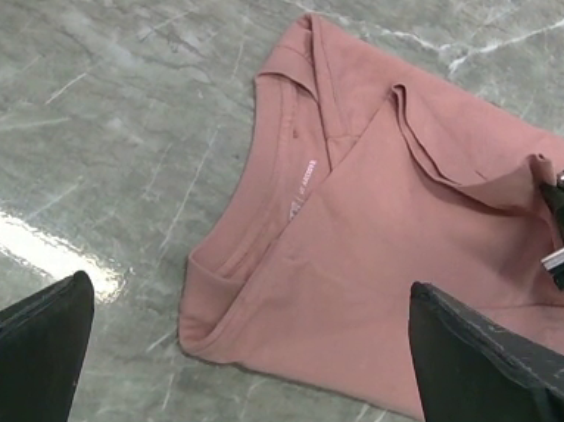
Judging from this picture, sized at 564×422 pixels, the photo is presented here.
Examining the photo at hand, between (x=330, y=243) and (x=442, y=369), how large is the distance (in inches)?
9.97

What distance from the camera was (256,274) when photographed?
340 millimetres

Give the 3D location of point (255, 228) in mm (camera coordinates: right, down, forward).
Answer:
(-16, 11, 358)

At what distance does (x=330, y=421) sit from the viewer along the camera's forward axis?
357 millimetres

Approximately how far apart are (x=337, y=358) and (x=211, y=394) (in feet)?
0.272

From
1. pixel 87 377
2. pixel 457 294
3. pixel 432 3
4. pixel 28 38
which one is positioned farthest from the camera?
pixel 432 3

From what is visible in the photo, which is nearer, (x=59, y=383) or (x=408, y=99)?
(x=59, y=383)

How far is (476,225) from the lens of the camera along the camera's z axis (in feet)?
1.366

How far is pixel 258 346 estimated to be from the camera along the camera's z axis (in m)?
0.335

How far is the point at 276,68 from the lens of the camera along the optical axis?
382 millimetres

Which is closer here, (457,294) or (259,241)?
(259,241)

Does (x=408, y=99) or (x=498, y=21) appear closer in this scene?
(x=408, y=99)

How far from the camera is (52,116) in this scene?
1.082 ft

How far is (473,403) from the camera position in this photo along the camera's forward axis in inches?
3.97

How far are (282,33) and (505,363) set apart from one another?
1.128ft

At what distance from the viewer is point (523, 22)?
495 millimetres

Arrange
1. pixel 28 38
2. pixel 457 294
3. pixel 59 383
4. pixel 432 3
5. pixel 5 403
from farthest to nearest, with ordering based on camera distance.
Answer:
pixel 432 3, pixel 457 294, pixel 28 38, pixel 59 383, pixel 5 403

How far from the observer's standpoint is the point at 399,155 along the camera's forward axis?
0.404 metres

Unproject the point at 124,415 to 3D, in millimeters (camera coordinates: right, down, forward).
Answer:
(-87, 113, 312)

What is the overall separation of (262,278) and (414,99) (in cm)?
17.7

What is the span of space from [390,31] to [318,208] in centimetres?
15.8

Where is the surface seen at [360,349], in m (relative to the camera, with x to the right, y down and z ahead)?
(0.050, 0.089, 0.368)

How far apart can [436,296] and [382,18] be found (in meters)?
0.351
